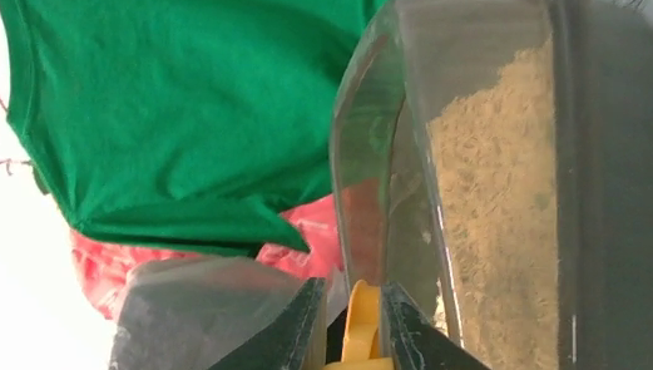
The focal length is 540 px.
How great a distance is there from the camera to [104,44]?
52.8 centimetres

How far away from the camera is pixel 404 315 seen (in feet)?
0.36

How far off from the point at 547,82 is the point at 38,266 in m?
0.99

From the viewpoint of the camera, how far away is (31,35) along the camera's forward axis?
519 millimetres

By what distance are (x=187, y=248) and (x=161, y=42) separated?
0.21 metres

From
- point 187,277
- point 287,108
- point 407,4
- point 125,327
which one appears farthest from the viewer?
point 287,108

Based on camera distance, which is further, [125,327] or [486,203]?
[125,327]

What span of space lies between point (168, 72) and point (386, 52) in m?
0.33

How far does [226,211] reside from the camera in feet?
1.92

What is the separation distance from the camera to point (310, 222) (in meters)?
0.60

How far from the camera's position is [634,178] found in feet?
0.60

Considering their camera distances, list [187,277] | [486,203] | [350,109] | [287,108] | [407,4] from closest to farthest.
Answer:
[486,203] → [407,4] → [350,109] → [187,277] → [287,108]

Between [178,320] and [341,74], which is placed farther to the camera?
[341,74]

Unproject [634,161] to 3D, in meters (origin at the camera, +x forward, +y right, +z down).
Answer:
(0.185, 0.108, -0.008)

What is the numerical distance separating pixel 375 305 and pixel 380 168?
0.909 feet

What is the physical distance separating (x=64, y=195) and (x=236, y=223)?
17.4 cm

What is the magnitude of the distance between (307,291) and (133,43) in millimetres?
465

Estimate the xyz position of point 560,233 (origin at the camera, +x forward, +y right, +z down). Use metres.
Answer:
(0.168, 0.075, 0.016)

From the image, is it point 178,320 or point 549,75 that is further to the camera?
point 178,320

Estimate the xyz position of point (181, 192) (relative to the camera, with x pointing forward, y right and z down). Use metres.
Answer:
(0.573, -0.150, 0.009)

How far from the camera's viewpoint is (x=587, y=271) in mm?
158

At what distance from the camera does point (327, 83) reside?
52.9 cm

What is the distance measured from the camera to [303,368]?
87mm
